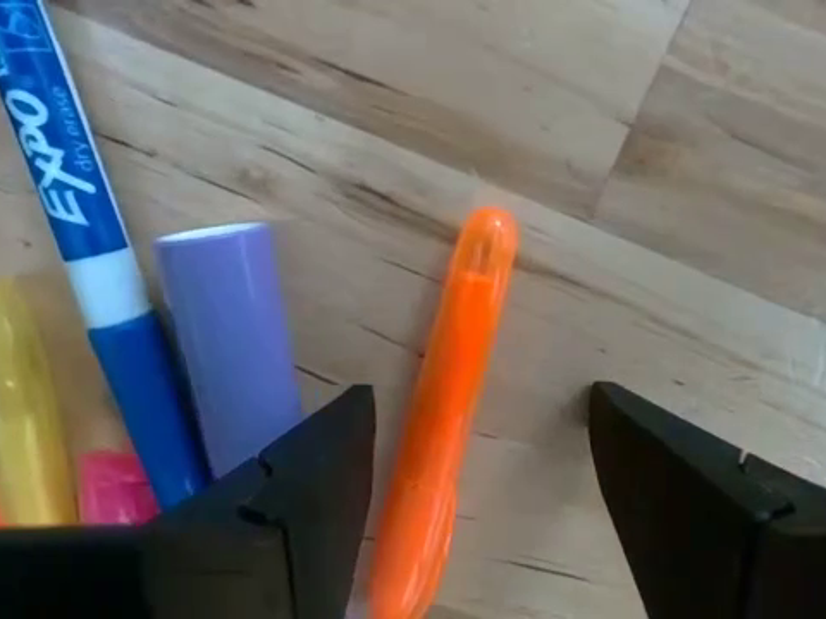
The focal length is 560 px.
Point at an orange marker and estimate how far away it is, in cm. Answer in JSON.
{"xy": [446, 413], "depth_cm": 10.3}
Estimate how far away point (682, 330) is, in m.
0.105
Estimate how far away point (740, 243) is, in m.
0.101
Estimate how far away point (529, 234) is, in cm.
10.0
